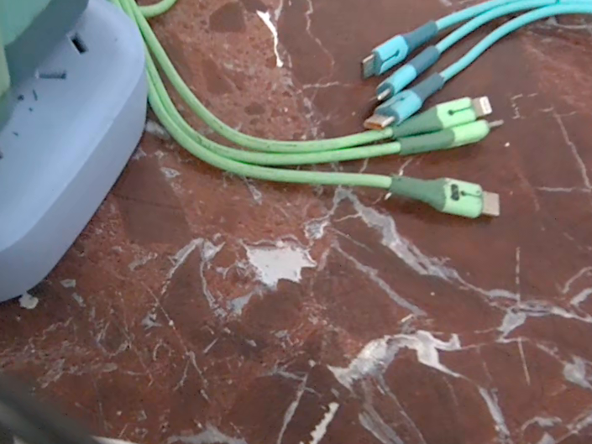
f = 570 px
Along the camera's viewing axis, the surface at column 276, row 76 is 222 mm out.
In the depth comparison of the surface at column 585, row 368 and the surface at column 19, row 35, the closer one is the surface at column 19, row 35.
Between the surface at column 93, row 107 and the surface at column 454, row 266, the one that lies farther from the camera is the surface at column 454, row 266.
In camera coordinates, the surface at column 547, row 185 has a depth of 224 mm.
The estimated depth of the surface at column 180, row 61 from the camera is 215 mm.
